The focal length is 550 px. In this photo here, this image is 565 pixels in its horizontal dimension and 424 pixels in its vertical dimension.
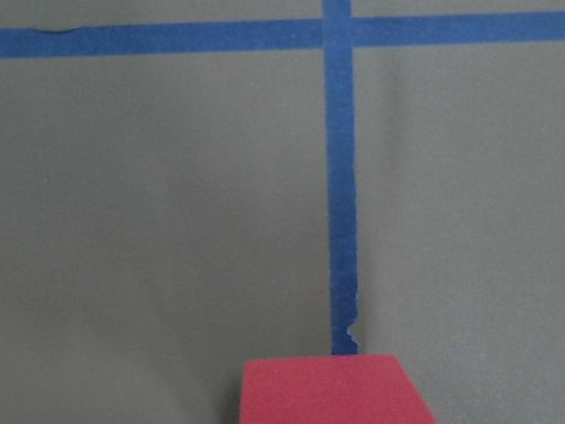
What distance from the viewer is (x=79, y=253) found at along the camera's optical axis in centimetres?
19.8

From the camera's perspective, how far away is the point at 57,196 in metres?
0.196

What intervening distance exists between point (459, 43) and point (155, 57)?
0.105 meters

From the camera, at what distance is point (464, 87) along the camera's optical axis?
0.190 m

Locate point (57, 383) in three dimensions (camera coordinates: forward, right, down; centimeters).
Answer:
(20.3, -8.1, 6.2)

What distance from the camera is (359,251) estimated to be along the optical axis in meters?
0.196

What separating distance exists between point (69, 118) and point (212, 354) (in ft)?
0.320

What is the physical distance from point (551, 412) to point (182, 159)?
0.162m

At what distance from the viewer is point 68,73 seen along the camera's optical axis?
0.631ft

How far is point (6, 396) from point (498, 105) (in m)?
0.204

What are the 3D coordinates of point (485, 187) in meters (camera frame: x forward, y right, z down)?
(0.193, 0.072, -0.009)

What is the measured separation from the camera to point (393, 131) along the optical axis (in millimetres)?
192

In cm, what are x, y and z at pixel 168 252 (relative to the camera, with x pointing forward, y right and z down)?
(19.7, -4.0, 1.4)

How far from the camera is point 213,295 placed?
198mm

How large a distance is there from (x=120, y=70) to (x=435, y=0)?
0.111 metres

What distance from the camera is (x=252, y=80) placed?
7.52 inches

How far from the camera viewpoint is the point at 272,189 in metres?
0.194
